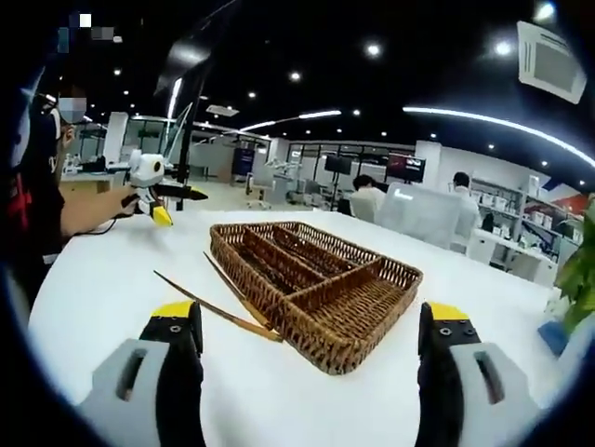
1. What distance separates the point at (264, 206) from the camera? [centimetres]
About 438.6 cm
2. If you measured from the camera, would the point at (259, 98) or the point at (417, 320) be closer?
The point at (417, 320)
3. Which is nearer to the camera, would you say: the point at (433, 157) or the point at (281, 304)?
The point at (281, 304)
